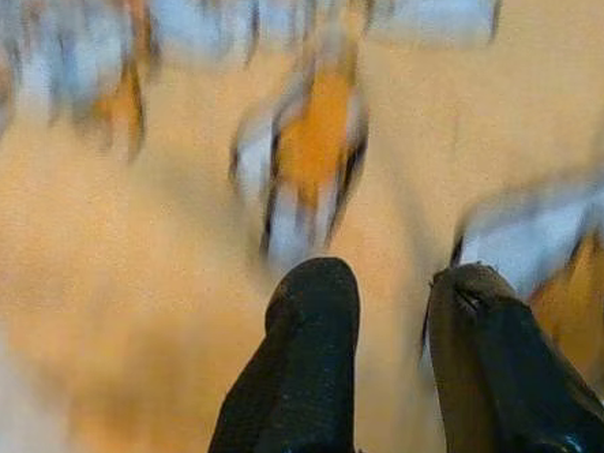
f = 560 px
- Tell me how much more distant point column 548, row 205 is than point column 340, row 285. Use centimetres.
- Approx. 24.3 centimeters
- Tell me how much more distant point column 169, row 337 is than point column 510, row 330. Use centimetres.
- Approx. 19.7 centimeters
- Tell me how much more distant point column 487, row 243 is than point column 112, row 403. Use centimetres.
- Approx. 4.8 centimeters
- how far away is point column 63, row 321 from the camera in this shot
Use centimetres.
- Approx. 27.0 centimeters
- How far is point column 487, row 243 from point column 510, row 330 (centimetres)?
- Approx. 25.2 centimeters
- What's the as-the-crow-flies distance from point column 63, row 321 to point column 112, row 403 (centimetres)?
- Approx. 4.5 centimeters
